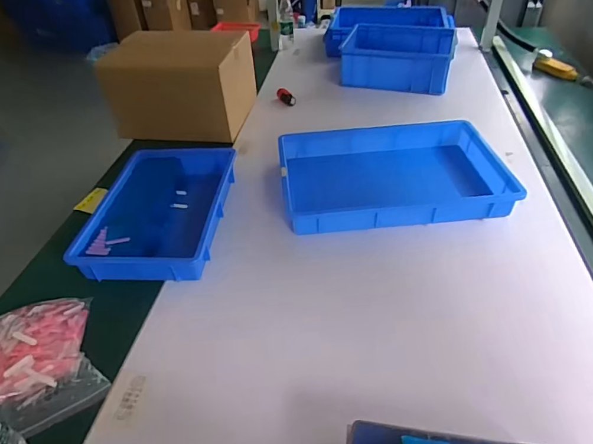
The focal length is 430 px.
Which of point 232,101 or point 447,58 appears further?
point 447,58

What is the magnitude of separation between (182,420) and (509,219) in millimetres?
876

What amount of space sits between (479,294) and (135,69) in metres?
1.11

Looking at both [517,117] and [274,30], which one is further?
[274,30]

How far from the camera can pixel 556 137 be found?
1.31 meters

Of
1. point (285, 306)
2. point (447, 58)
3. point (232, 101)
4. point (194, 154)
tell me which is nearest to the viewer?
point (285, 306)

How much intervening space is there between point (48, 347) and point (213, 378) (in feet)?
0.99

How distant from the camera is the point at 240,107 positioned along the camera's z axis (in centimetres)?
145.0

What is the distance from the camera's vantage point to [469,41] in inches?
79.37

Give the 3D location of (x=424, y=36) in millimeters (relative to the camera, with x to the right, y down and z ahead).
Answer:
(526, -761, 1756)

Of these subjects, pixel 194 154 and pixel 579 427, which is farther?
pixel 194 154

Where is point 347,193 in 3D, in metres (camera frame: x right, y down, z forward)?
(0.150, -0.082, 1.251)

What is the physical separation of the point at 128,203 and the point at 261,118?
1.904ft

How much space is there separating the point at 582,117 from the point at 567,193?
0.68m

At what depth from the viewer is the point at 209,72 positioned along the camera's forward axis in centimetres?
122.8

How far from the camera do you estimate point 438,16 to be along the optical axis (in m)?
1.94

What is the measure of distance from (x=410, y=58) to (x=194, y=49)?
30.03 inches

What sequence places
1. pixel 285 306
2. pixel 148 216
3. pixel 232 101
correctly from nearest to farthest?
pixel 285 306 < pixel 148 216 < pixel 232 101

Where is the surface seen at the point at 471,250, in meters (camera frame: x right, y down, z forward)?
(0.430, 0.069, 1.049)

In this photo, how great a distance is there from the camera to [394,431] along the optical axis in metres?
0.56

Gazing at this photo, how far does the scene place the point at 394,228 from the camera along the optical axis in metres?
1.06

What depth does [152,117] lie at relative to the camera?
53.45 inches

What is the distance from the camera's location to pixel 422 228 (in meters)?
1.06
